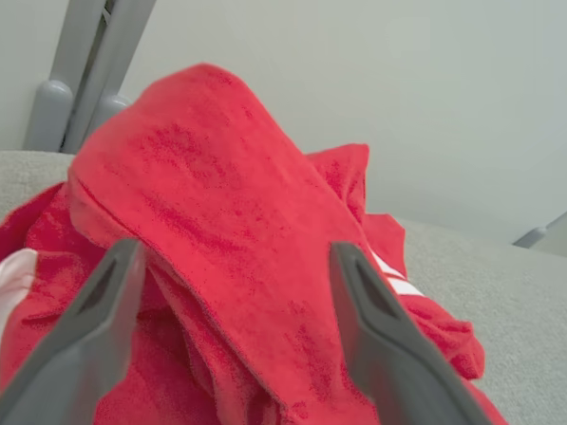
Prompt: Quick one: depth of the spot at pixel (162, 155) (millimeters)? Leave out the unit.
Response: 144

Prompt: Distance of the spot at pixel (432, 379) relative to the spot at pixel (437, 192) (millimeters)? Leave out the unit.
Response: 834

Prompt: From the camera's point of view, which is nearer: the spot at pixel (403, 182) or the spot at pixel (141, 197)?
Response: spot at pixel (141, 197)

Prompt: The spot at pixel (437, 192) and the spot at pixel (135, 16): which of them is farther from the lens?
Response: spot at pixel (437, 192)

